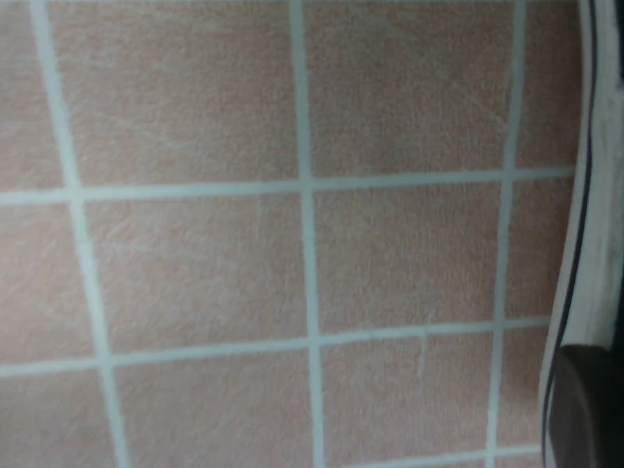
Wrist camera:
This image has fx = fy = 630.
camera to the spot at pixel (95,129) distance pls -> Roughly 14.1 centimeters.
In this photo, does the spot at pixel (422,97) lie less than 6.8 centimeters from the point the shot was taken from? (Y/N) -> N.
Can you estimate how far the spot at pixel (298,101) is from the spot at pixel (95,129)? -> Roughly 4.5 centimeters.
What distance separates the spot at pixel (226,388) from the spot at pixel (438,102)? -> Roughly 9.0 centimeters.
